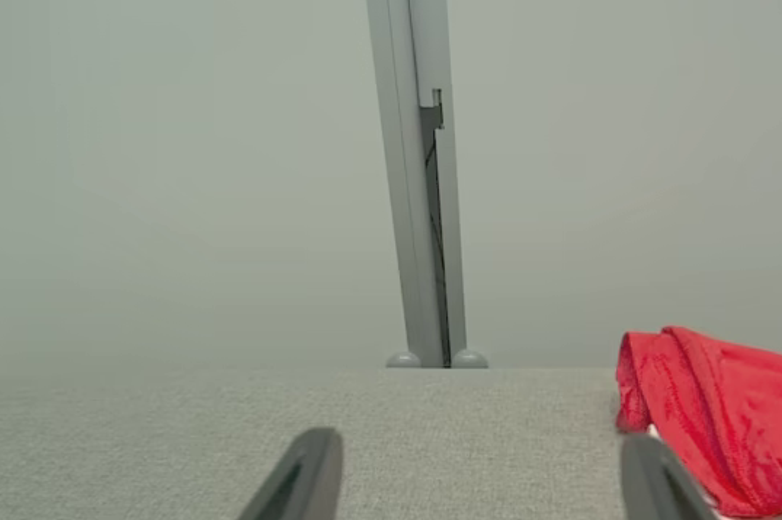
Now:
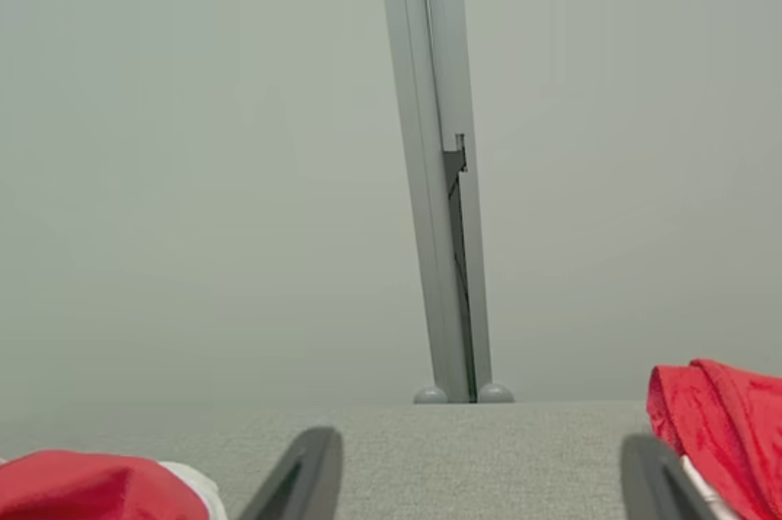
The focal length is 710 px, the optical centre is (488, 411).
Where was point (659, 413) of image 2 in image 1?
[628, 380]
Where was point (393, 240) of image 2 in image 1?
[366, 199]
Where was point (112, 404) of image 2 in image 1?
[77, 363]
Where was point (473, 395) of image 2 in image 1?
[446, 360]
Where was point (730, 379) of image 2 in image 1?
[701, 348]
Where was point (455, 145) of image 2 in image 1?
[432, 101]
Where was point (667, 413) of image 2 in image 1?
[636, 380]
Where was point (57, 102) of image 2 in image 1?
[16, 44]
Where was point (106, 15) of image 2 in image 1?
out of view
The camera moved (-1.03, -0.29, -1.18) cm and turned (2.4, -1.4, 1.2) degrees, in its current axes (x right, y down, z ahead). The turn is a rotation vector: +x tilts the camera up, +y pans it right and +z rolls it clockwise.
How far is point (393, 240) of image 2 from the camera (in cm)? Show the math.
Same point in image 1: (366, 199)
Lens distortion: small
Corrected for the turn = (366, 199) rotated by (-2.4, 1.4, -1.2) degrees = (381, 234)
Disparity in x = 381 - 393 = -12 px
Pixels from centre = 381 - 488 = -107 px
Depth = (focal length · move right - pixels from centre · move ahead) / disparity = (710 · (-1.03) - (-107) · (-1.18)) / (-12) = (-731.3 - 126.26) / (-12) = -857.56 / (-12) = 71.5 cm
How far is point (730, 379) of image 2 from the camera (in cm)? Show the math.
Same point in image 1: (701, 348)
Lens distortion: small
Corrected for the turn = (701, 348) rotated by (-2.4, 1.4, -1.2) degrees = (718, 373)
Disparity in x = 718 - 730 = -12 px
Pixels from centre = 718 - 488 = 230 px
Depth = (focal length · move right - pixels from centre · move ahead) / disparity = (710 · (-1.03) - 230 · (-1.18)) / (-12) = (-731.3 - (-271.4)) / (-12) = -459.9 / (-12) = 38.3 cm
